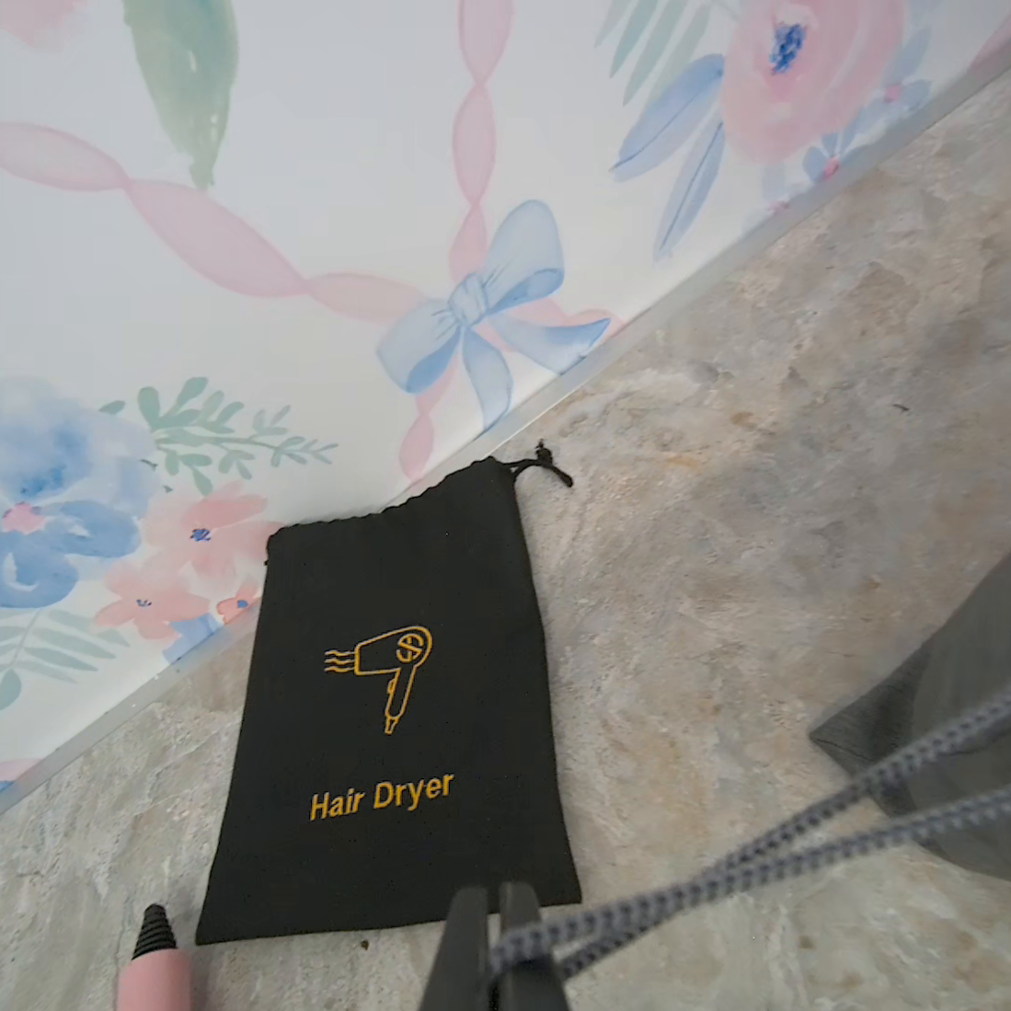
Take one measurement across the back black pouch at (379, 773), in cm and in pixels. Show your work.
Actual size ≈ 23.6 cm
Edges: (366, 516), (388, 926)
Apparent size = √((388 − 366)² + (926 − 516)²) = 411 px
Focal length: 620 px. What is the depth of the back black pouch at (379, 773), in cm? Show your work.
Depth = focal length × actual size / apparent size = 620 × 23.6 / 411 = 35.6 cm
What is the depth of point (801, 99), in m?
0.422
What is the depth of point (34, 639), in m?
0.428
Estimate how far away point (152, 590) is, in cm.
44.2
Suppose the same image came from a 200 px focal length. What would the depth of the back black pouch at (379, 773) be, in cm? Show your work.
Depth = focal length × actual size / apparent size = 200 × 23.6 / 411 = 11.5 cm
